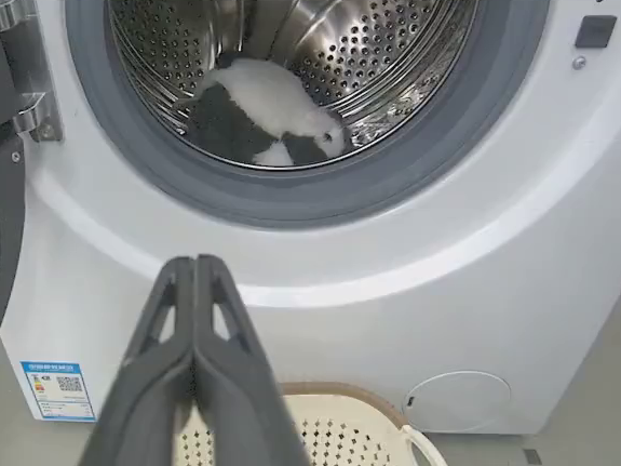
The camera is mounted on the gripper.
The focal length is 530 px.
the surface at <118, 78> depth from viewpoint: 39.2 cm
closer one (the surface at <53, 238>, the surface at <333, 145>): the surface at <53, 238>
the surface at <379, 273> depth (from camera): 52.4 cm
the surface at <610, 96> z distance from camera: 44.0 cm
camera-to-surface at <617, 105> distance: 43.8 cm
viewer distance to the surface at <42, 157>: 42.2 cm
